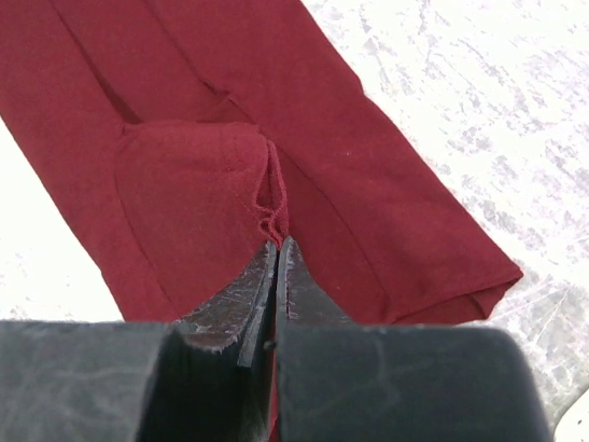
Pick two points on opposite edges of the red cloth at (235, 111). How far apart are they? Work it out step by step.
Real size ≈ 25.9 cm
Endpoints: (78, 237), (326, 40)
Apparent size = √((326 − 78)² + (237 − 40)²) = 317 px
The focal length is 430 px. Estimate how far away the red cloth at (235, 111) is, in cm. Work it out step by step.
Distance from the camera = focal length × real size ÷ apparent size = 430 × 25.9 ÷ 317 = 35.1 cm
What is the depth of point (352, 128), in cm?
35.1
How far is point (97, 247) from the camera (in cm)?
32.9
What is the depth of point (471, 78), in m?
0.37
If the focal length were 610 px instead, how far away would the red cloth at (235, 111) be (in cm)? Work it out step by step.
Distance from the camera = focal length × real size ÷ apparent size = 610 × 25.9 ÷ 317 = 49.8 cm
